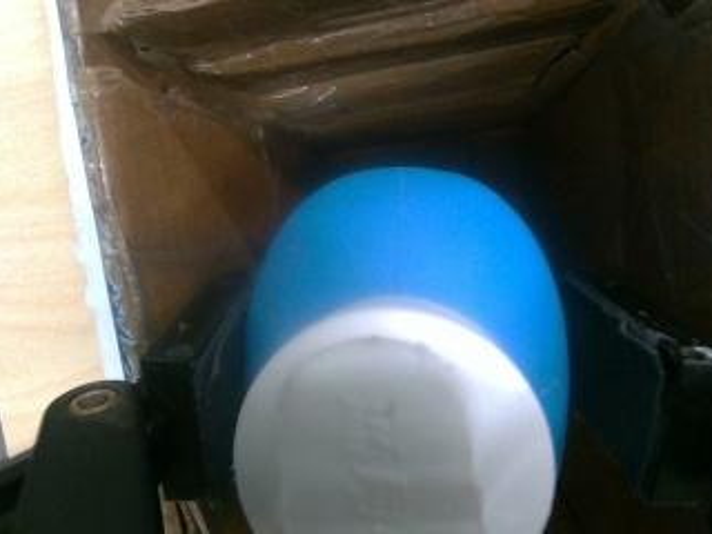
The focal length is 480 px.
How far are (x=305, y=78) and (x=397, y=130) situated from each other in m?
0.074

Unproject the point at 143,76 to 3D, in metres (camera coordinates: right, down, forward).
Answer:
(-0.038, -0.034, 0.087)

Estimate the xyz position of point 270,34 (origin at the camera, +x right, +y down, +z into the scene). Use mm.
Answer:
(-17, -45, 94)

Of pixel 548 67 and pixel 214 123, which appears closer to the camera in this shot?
pixel 214 123

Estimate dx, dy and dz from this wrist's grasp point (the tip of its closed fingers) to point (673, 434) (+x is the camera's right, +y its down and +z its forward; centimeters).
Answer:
(3.3, 1.6, -4.7)

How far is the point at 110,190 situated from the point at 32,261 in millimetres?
254

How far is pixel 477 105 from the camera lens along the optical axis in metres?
0.169

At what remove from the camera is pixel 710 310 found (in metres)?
0.073

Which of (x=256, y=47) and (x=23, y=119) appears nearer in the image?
(x=256, y=47)

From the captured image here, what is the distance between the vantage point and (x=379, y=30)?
0.099 metres

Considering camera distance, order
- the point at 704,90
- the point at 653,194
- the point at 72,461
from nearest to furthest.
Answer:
the point at 72,461 → the point at 704,90 → the point at 653,194

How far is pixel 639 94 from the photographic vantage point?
10.3 centimetres

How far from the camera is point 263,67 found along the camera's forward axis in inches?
4.29

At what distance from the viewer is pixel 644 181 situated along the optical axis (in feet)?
0.344

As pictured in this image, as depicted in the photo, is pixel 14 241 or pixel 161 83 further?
pixel 14 241

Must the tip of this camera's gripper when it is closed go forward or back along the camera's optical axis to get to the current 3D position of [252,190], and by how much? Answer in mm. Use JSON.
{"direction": "forward", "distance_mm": 19}

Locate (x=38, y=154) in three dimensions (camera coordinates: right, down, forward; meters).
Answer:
(-0.179, -0.063, 0.273)

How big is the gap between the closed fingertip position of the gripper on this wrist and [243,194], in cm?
5.0

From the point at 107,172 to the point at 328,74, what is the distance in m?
0.063

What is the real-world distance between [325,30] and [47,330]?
0.887ft

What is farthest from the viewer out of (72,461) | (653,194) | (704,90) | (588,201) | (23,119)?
(23,119)

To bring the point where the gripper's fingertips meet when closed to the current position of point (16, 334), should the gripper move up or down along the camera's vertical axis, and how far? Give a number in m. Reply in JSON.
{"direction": "down", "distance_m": 0.033}

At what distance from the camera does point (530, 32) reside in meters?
0.108

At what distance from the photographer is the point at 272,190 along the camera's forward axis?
14.7 centimetres

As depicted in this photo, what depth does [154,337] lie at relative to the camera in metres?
0.073

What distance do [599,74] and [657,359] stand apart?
0.085 metres

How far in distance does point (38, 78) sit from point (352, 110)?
218mm
